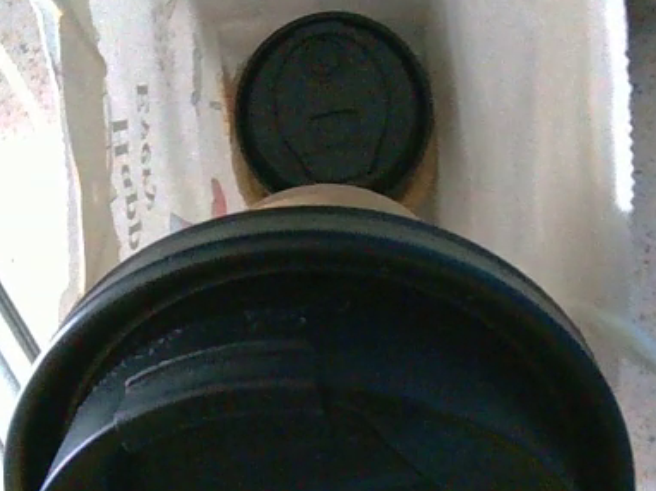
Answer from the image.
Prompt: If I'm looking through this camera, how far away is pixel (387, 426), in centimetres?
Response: about 6.7 centimetres

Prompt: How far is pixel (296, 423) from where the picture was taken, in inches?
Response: about 2.7 inches

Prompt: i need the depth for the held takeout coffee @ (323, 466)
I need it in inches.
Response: about 2.7 inches

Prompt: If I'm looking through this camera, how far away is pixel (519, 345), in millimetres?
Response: about 84 millimetres

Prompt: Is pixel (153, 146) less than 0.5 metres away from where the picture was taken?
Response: yes

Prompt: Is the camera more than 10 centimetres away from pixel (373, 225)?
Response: no

